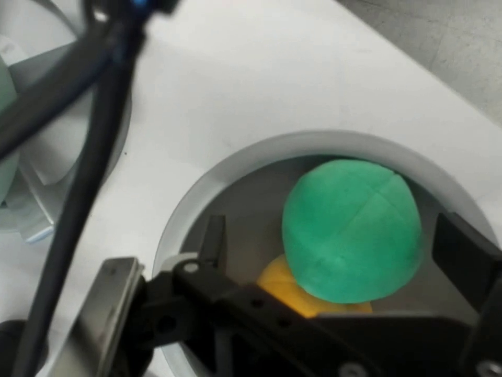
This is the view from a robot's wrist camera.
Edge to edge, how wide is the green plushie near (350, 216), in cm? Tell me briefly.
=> Something like 5 cm.
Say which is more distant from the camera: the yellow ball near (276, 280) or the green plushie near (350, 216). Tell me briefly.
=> The yellow ball, I'd say.
